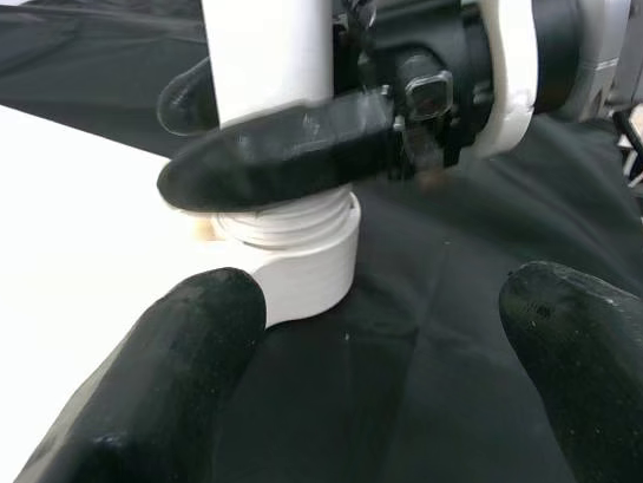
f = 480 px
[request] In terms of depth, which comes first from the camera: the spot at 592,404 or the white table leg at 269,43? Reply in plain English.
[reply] Comparing how far the spot at 592,404 and the white table leg at 269,43 are from the camera, the nearer is the spot at 592,404.
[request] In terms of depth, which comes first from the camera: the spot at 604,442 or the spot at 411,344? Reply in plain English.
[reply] Comparing how far the spot at 604,442 and the spot at 411,344 are from the camera, the nearer is the spot at 604,442.
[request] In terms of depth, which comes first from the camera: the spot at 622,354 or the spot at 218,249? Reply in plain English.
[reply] Comparing how far the spot at 622,354 and the spot at 218,249 are from the camera, the nearer is the spot at 622,354.
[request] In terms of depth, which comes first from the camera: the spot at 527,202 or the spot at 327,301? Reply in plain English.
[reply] Comparing how far the spot at 527,202 and the spot at 327,301 are from the camera, the nearer is the spot at 327,301.
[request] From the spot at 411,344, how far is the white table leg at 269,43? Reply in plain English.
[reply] The straight-line distance between the spot at 411,344 and the white table leg at 269,43 is 11.5 centimetres.
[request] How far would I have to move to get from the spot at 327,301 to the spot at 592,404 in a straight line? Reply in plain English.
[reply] The actual distance between the spot at 327,301 and the spot at 592,404 is close to 12.6 centimetres.
